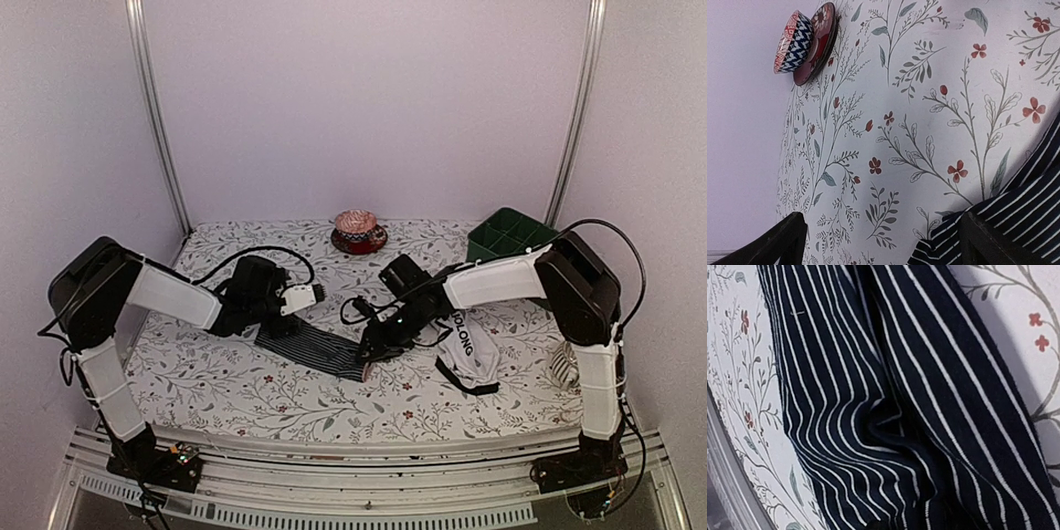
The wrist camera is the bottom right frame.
**Question:** From where this photo was taken, how far away is the surface at (840, 283)? A rough figure will do.
**Answer:** I'd say 4 inches.

**Question:** Along the viewing direction, how far away is the striped cloth at (893, 370)? A rough figure will do.
**Answer:** The depth is 4 inches.

**Question:** If I drew a straight line from the surface at (950, 386) to the striped cloth at (893, 370), how long would it be? A rough figure will do.
**Answer:** Around 1 inch.

**Question:** Compute the norm of the vector from the surface at (879, 427) to the surface at (1019, 266). A rough figure will do.
**Answer:** Just about 3 inches.

**Question:** Can you tell if the surface at (1019, 266) is closer to the camera than the surface at (764, 422)?
**Answer:** Yes

